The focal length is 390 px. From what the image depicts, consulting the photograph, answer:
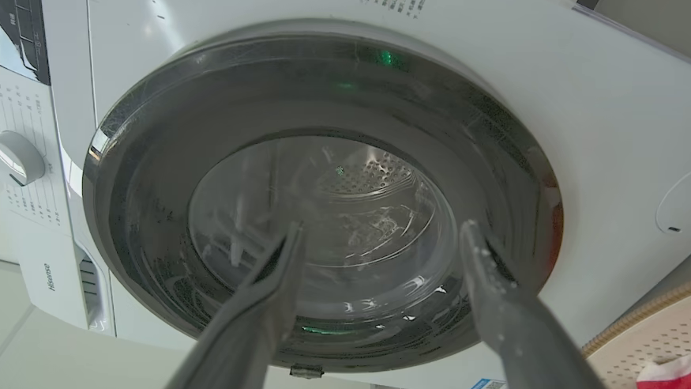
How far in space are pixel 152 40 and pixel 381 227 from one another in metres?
0.313

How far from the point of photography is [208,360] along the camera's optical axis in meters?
0.074

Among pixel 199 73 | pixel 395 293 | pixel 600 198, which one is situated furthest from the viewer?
pixel 395 293

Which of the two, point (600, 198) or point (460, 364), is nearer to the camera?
point (600, 198)

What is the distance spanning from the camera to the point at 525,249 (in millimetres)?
398

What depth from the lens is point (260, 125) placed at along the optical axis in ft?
1.115

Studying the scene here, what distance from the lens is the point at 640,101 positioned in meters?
0.345

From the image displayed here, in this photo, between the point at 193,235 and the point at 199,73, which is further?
the point at 193,235

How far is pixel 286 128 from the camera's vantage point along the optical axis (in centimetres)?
34.4

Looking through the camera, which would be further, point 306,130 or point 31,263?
point 31,263

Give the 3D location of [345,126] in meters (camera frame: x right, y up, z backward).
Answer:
(0.000, 0.058, -0.339)

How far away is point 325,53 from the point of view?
11.08 inches

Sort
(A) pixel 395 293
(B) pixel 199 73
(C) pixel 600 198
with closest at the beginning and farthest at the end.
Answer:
(B) pixel 199 73, (C) pixel 600 198, (A) pixel 395 293

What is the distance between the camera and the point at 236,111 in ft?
1.072

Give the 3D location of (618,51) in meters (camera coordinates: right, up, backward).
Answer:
(0.237, 0.125, -0.320)

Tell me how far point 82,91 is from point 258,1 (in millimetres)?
202

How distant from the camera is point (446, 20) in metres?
0.313

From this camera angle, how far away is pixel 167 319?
1.668ft

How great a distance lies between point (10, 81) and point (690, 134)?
67.5 cm

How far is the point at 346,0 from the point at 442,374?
594 mm

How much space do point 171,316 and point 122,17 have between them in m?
0.351

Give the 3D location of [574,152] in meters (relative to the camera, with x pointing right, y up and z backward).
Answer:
(0.233, 0.043, -0.380)

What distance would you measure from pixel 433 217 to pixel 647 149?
0.238 meters
